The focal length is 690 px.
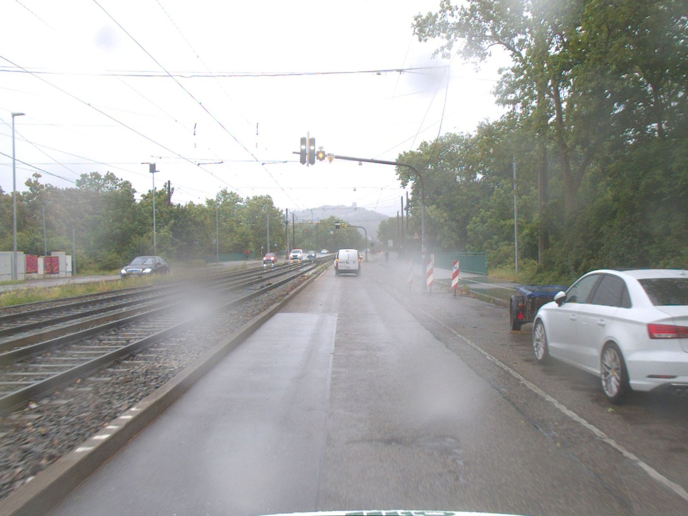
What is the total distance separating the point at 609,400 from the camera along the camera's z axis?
7.21m

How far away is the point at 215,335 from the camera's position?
489 inches

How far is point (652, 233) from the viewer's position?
20.1m

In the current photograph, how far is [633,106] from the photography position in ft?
74.0

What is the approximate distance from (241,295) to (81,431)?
1993 cm

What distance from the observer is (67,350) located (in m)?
11.1

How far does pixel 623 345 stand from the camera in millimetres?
7232

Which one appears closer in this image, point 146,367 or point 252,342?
point 146,367

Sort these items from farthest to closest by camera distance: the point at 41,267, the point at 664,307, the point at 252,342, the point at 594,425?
the point at 41,267
the point at 252,342
the point at 664,307
the point at 594,425

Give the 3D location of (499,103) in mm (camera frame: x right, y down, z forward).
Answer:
(5752, -5447, 25559)

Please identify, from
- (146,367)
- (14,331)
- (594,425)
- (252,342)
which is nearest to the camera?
(594,425)

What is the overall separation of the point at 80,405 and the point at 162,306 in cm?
1342

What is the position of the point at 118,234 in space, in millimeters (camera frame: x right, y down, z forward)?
(-25426, -2526, 79077)

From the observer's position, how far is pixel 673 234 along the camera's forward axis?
1817cm

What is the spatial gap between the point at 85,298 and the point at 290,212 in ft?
33.9

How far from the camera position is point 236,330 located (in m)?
13.2

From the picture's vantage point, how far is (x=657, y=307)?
22.9ft

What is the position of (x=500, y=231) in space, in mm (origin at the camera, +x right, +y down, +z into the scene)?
(11026, -1738, 48470)

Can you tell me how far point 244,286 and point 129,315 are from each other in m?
14.4

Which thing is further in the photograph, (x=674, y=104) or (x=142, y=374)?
(x=674, y=104)

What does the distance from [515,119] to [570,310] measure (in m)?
21.5

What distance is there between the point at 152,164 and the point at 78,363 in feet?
82.2
